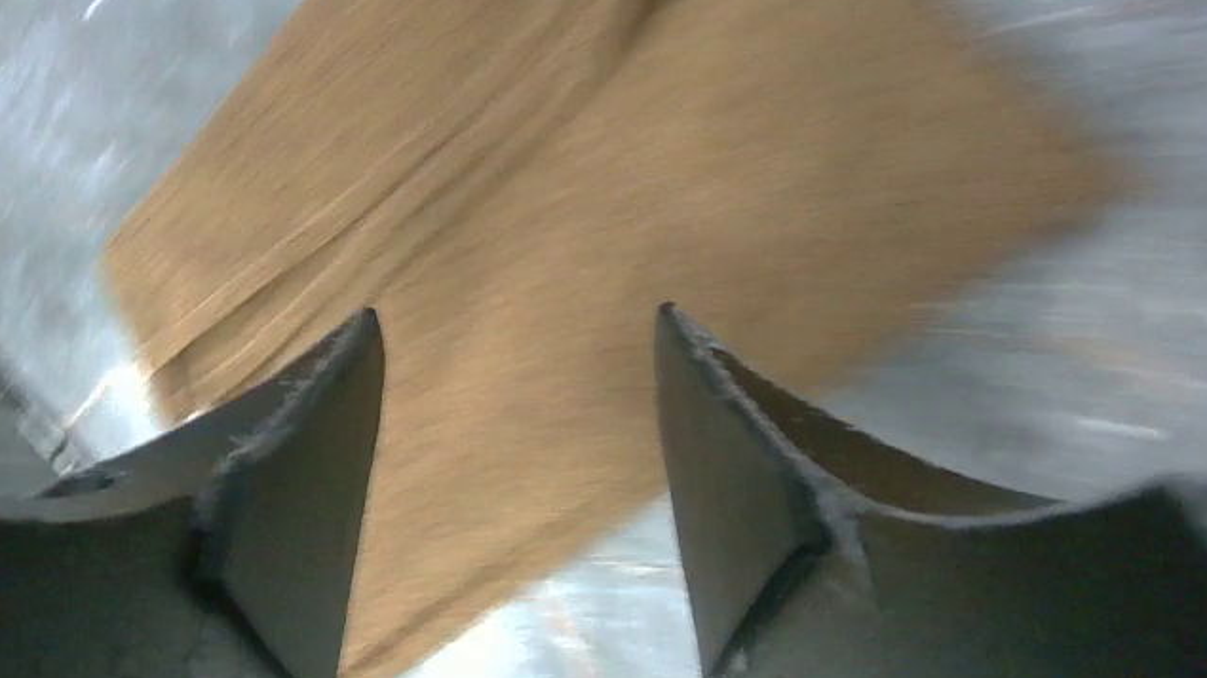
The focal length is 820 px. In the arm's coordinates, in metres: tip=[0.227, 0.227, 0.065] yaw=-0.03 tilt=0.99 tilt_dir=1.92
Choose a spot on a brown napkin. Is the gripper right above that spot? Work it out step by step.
Brown napkin: pixel (611, 99)
Going straight down, the gripper lands at: (639, 306)
Gap right in the picture ≈ -0.007 m
Gap up in the picture ≈ 0.051 m
Picture right, in the arm's axes = (cos(yaw), sin(yaw)) = (cos(-0.03), sin(-0.03)) = (1.000, -0.030)
Picture up, in the arm's axes = (-sin(yaw), cos(yaw)) = (0.030, 1.000)
Move = gap right * picture right + gap up * picture up = -0.007 * (1.000, -0.030) + 0.051 * (0.030, 1.000) = (-0.005, 0.051) m
Goal = tip + move = (0.227, 0.227) + (-0.005, 0.051) = (0.222, 0.278) m
Length of the move = sqrt((-0.005)^2 + 0.051^2) = 0.051 m
Lined up (within 0.02 m)? 0.051 >= 0.02, so no
